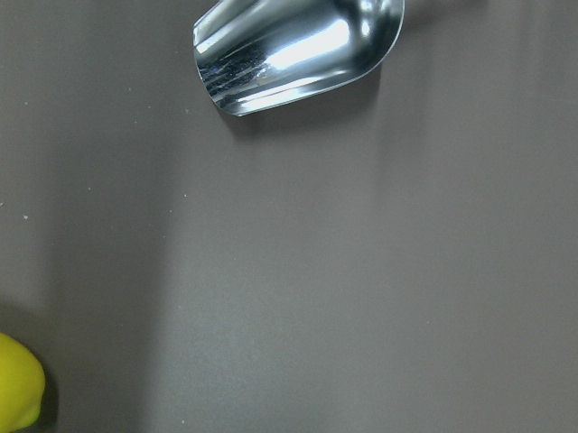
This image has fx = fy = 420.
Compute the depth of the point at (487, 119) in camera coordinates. 33.1 cm
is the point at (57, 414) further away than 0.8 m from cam no
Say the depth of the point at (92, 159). 31.2 cm
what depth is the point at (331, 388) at 34.3 cm
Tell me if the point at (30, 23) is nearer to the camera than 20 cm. no
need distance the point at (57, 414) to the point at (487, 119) 41.3 cm
